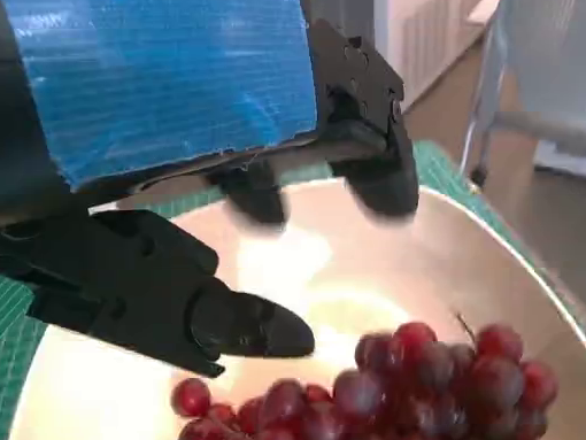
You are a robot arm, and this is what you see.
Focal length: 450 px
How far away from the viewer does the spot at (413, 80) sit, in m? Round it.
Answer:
1.88 m.
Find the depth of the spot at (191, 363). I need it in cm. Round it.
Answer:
9 cm.
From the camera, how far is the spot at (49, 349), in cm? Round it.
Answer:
21 cm.
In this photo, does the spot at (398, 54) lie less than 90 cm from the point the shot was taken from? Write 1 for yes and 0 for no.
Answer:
0
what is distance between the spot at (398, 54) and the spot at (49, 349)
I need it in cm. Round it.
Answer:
175 cm.
